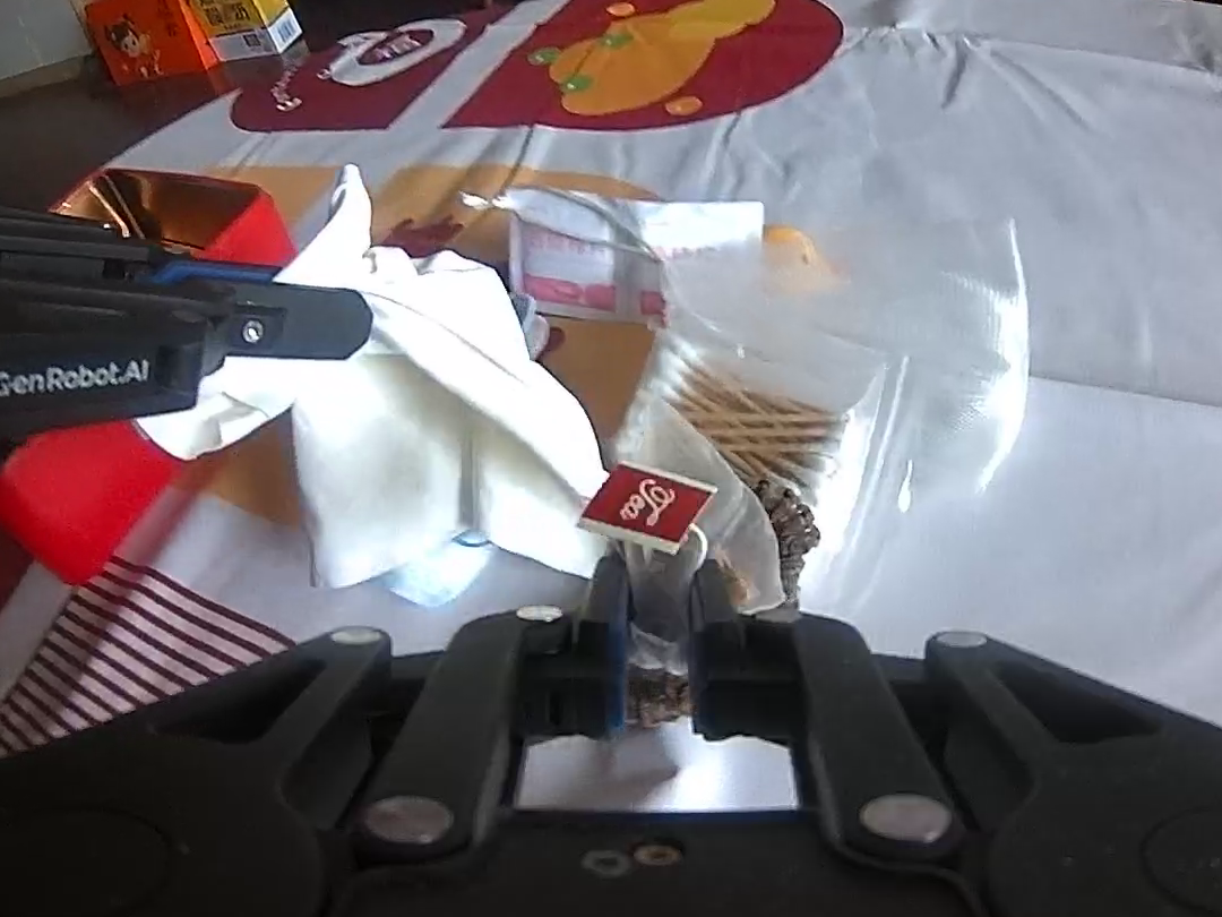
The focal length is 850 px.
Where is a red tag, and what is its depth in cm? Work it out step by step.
Position in the image: (644, 505)
Endpoints: (597, 494), (696, 520)
Size in pixels = √((696 − 597)² + (520 − 494)²) = 102 px
Physical size ≈ 1.8 cm
Depth = focal length × physical size ÷ size in pixels = 850 × 1.8 ÷ 102 = 15.0 cm
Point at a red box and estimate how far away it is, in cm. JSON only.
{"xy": [66, 495], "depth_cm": 26.0}
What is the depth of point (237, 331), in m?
0.162
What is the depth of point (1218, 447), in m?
0.238
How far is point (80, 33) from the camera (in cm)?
223.8
